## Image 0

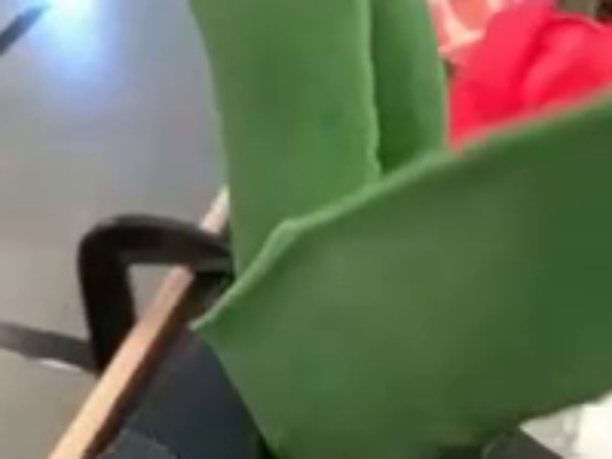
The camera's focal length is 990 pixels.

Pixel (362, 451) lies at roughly 7.8cm from the camera.
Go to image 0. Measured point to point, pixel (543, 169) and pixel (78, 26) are 285.1cm apart.
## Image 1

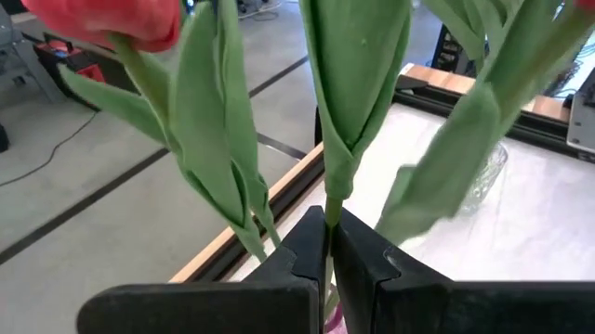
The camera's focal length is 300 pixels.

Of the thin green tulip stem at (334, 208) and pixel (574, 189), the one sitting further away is pixel (574, 189).
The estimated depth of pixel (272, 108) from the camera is 214.6cm.
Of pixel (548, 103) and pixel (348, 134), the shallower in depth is pixel (348, 134).
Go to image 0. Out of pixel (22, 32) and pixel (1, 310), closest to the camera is pixel (1, 310).
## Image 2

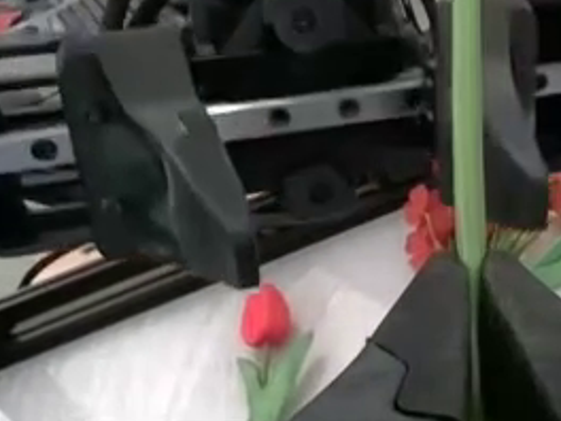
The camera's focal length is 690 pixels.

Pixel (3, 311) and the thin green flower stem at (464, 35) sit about 58.3cm from each other.
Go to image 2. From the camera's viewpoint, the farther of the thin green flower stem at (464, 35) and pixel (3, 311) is pixel (3, 311).
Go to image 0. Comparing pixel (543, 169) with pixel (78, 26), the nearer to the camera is pixel (543, 169).
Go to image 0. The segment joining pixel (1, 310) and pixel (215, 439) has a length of 185.6cm.
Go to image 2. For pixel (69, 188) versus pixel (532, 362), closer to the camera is pixel (532, 362).
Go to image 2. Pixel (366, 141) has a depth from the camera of 20.8cm.
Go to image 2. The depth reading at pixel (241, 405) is 45.4cm.
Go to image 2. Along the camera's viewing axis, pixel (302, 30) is 19.8cm out.
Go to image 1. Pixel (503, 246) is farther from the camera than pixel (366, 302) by 28.7cm.
